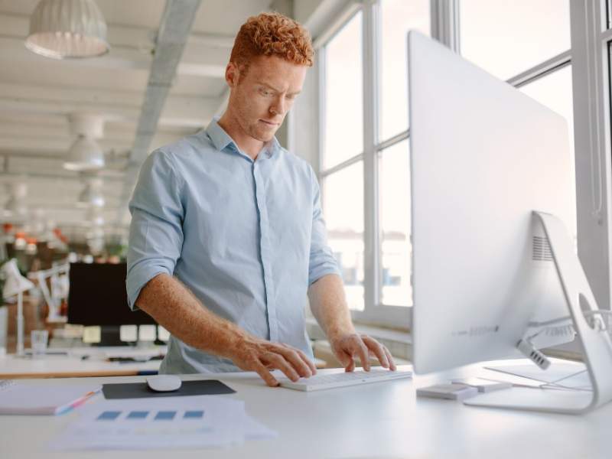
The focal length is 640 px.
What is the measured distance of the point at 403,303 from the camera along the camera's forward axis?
394cm

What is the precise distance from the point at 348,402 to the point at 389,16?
11.9ft

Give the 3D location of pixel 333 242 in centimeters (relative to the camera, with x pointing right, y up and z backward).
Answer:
(22, -11, -510)

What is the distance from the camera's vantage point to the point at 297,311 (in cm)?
165

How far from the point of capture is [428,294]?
898mm

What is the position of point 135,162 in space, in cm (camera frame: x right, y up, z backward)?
(-276, 109, -1044)

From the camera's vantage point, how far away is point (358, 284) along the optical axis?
15.0 ft

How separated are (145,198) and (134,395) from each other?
1.79 feet

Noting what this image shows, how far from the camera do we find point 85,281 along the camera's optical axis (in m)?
3.68

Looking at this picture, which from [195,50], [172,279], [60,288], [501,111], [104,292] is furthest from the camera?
[60,288]

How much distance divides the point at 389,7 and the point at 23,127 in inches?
310

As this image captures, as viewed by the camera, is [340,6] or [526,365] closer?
[526,365]

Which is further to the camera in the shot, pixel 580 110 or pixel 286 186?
pixel 580 110

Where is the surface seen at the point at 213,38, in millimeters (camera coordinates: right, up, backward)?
(-908, 1881, -6332)

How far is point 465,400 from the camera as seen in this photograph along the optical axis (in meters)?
1.08

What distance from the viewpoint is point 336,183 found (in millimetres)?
5156

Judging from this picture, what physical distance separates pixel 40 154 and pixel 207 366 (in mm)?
11636

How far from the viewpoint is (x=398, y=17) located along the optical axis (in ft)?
13.4

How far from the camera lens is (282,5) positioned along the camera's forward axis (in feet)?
18.0

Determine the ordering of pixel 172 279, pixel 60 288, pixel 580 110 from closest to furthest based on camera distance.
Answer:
pixel 172 279 < pixel 580 110 < pixel 60 288

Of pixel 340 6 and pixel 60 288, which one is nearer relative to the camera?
pixel 340 6

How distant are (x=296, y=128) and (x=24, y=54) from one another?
111 inches

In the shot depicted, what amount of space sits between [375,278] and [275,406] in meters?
3.32
